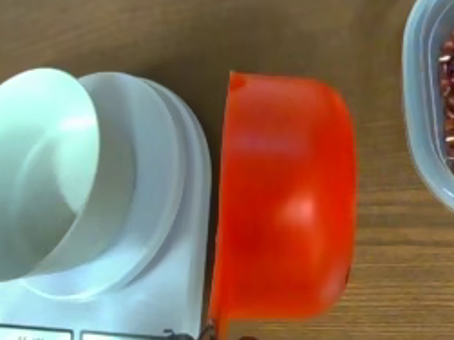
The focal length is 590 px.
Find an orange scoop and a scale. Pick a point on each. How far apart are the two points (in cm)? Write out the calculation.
Orange scoop: pixel (284, 254), depth ≈ 9.7 cm
Scale: pixel (82, 317), depth ≈ 34.5 cm
Offset in the image plane ≈ 12.4 cm
Depth offset = 34.5 − 9.7 = 24.8 cm
Total distance = √(offset in the image plane² + depth offset²) = √(12.4² + 24.8²) = 27.7 cm
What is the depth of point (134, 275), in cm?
32.7
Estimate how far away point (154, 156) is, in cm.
33.4
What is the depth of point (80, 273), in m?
0.332
